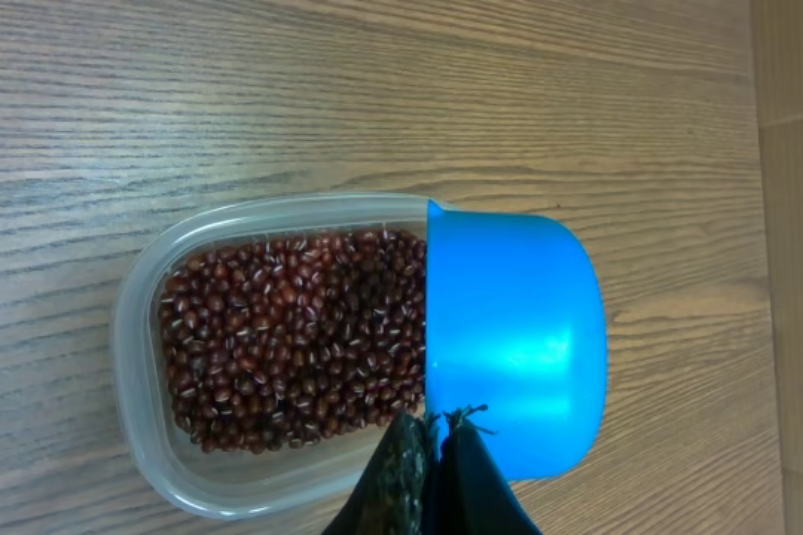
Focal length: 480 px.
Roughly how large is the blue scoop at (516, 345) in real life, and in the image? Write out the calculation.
Real size: about 6.8 cm
Edges: (515, 477), (518, 214)
Size in the image = sqrt((518 - 515)^2 + (477 - 214)^2) = 263 px
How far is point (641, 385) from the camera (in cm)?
40.6
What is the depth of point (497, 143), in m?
0.326
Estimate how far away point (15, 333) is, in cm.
19.6
